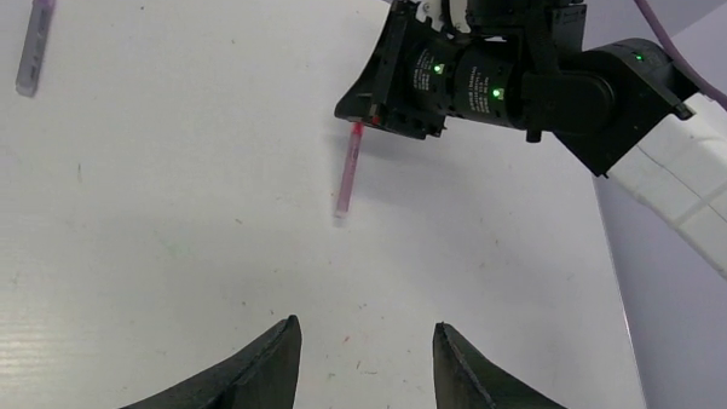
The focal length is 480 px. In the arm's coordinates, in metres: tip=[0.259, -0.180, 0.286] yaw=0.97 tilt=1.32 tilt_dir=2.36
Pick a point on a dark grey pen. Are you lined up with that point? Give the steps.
Dark grey pen: pixel (28, 78)
Going straight down, the gripper lands at: (171, 405)
Error right in the image ≈ -0.147 m
Error up in the image ≈ 0.230 m
Image right, in the arm's axes = (cos(yaw), sin(yaw)) = (cos(0.97), sin(0.97)) = (0.565, 0.825)
Image up, in the arm's axes = (-sin(yaw), cos(yaw)) = (-0.825, 0.565)
Move = error right * image right + error up * image up = -0.147 * (0.565, 0.825) + 0.230 * (-0.825, 0.565) = (-0.273, 0.009) m
New position = tip + move = (0.259, -0.180) + (-0.273, 0.009) = (-0.014, -0.171) m
Distance to move = sqrt((-0.273)^2 + 0.009^2) = 0.273 m
Lined up (within 0.02 m)? 0.273 >= 0.02, so no
